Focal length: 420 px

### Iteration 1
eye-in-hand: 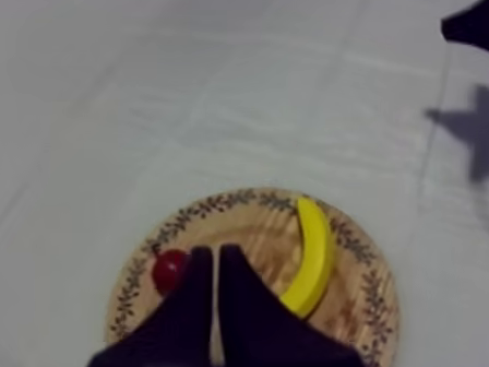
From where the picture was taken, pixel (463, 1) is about 26.4 inches away.
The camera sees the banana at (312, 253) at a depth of 17.5 inches.
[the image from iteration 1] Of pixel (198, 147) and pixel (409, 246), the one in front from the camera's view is pixel (409, 246).
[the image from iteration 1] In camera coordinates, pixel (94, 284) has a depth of 20.3 inches.

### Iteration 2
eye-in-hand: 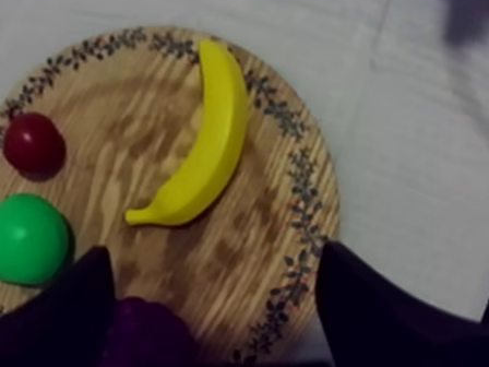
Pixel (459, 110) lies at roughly 13.1 inches from the camera.

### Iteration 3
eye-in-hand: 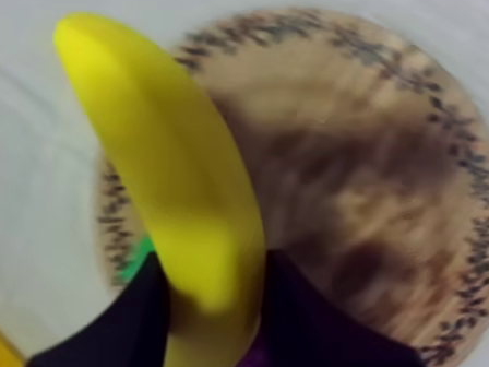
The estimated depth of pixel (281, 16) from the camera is 11.6 inches.
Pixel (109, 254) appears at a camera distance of 13.8 inches.
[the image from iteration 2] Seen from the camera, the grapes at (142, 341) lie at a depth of 10.0 inches.

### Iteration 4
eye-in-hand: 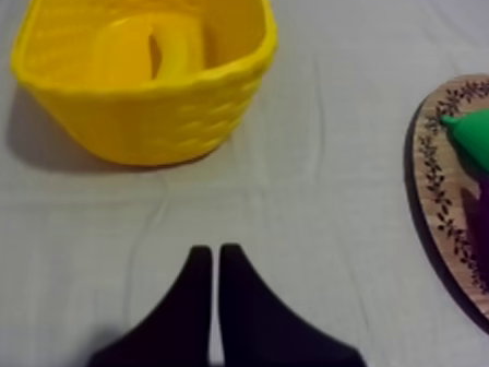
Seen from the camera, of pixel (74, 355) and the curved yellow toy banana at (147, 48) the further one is the curved yellow toy banana at (147, 48).
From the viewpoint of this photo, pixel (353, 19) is 19.4 inches away.
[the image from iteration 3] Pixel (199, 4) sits 12.4 inches from the camera.
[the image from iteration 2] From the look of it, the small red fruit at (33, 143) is 12.1 inches from the camera.
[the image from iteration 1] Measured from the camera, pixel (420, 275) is 17.1 inches away.
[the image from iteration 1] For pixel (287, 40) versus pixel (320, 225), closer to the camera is pixel (320, 225).
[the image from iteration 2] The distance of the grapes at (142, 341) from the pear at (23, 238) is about 4.5 inches.
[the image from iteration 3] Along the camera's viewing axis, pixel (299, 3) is 11.5 inches out.
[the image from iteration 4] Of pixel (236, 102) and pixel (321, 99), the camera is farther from pixel (321, 99).
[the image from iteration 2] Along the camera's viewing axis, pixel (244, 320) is 11.9 inches out.
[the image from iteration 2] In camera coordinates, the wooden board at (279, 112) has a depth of 13.6 inches.
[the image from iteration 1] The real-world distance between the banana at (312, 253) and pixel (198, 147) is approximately 10.0 inches.
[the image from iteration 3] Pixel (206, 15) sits 12.3 inches from the camera.
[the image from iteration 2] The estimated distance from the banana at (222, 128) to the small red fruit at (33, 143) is 6.0 inches.
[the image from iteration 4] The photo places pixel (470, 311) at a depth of 12.1 inches.
